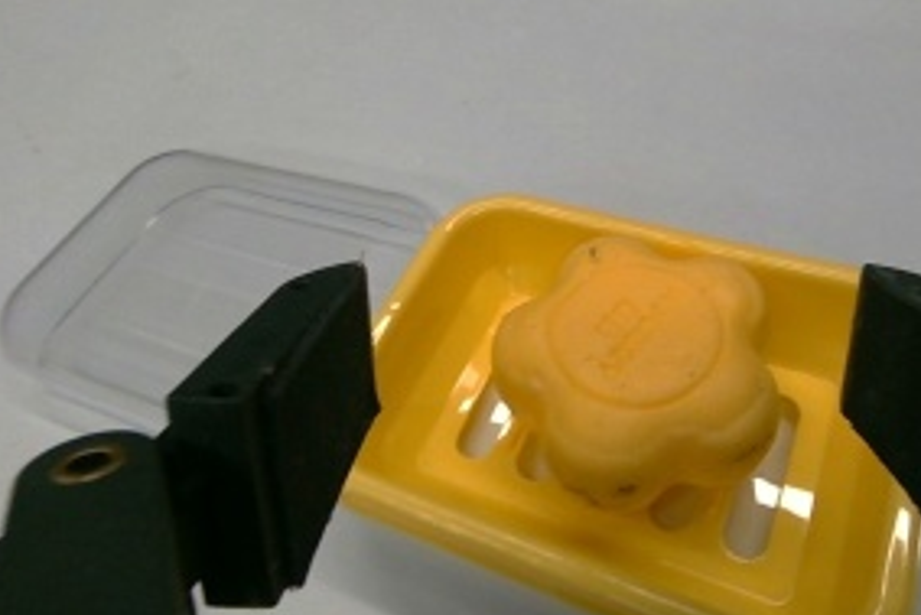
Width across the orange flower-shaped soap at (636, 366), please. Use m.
0.062 meters

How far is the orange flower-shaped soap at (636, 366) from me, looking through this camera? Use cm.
14.8 centimeters

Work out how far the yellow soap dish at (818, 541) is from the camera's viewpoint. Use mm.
157 millimeters

